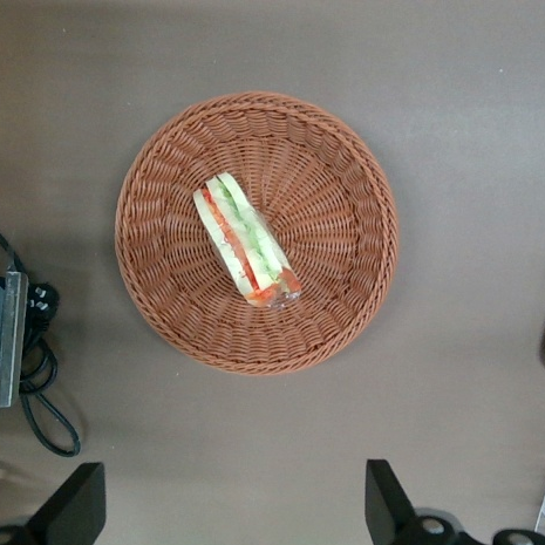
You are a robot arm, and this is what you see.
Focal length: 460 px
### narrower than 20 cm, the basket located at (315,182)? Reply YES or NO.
NO

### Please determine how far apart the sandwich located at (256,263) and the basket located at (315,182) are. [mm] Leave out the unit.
136

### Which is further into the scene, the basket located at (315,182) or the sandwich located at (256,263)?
basket

